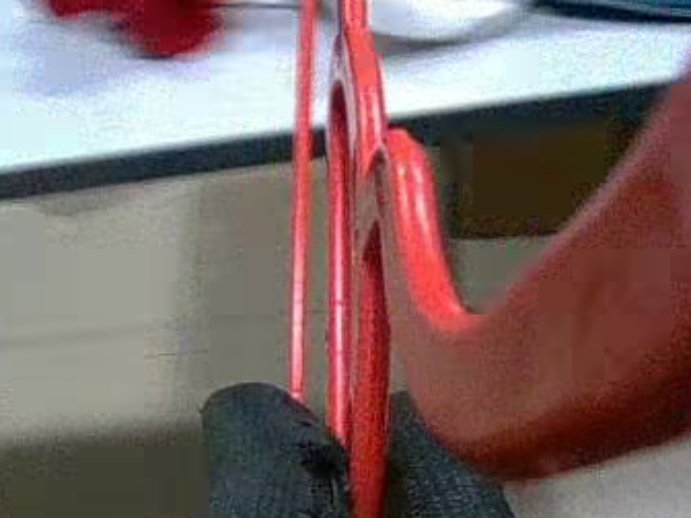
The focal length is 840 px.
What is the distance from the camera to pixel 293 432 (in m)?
0.07

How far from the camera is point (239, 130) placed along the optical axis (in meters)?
0.36

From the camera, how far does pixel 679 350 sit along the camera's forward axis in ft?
0.20

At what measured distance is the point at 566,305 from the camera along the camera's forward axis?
6.5 cm

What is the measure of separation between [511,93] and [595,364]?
0.32 m

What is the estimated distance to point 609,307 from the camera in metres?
0.06

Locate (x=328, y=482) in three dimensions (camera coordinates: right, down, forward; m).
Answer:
(-0.001, 0.019, 0.069)

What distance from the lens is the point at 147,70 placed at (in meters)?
0.43

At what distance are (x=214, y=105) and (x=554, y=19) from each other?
0.17m

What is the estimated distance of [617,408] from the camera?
0.201ft

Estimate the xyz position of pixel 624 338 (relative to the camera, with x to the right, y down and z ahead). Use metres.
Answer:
(0.020, 0.006, 0.061)

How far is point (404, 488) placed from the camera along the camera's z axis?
0.07 metres

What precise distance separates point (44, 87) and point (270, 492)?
40.8 centimetres

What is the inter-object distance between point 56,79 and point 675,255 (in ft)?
1.40

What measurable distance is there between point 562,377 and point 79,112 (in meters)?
0.38

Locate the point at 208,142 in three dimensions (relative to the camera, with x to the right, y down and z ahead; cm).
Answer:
(-5.8, -4.9, 35.9)

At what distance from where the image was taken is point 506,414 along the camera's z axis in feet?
0.21
